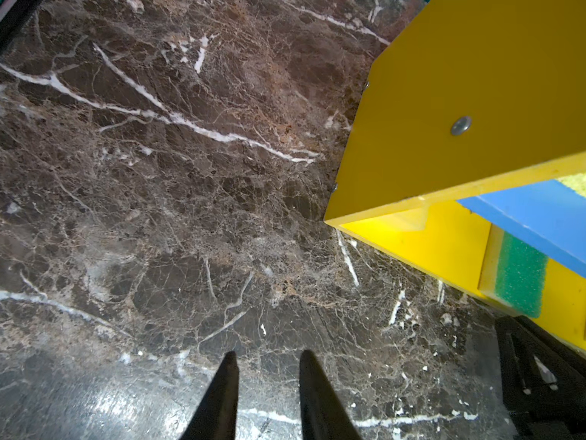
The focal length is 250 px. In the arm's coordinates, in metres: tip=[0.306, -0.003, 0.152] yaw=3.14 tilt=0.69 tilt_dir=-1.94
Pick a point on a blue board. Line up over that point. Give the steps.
Blue board: pixel (552, 218)
Where the gripper would land: (218, 308)
Error right in the image ≈ 0.173 m
Error up in the image ≈ 0.058 m
Image right, in the arm's axes = (cos(yaw), sin(yaw)) = (cos(3.14), sin(3.14)) = (-1.000, 0.002)
Image up, in the arm's axes = (-sin(yaw), cos(yaw)) = (-0.002, -1.000)
Move = error right · image right + error up · image up = 0.173 · (-1.000, 0.002) + 0.058 · (-0.002, -1.000) = (-0.173, -0.058) m
New position = tip + move = (0.306, -0.003) + (-0.173, -0.058) = (0.133, -0.061) m
Distance to move = √((-0.173)² + (-0.058)²) = 0.182 m
Lined up already (within 0.02 m)? 0.182 ≥ 0.02, so no
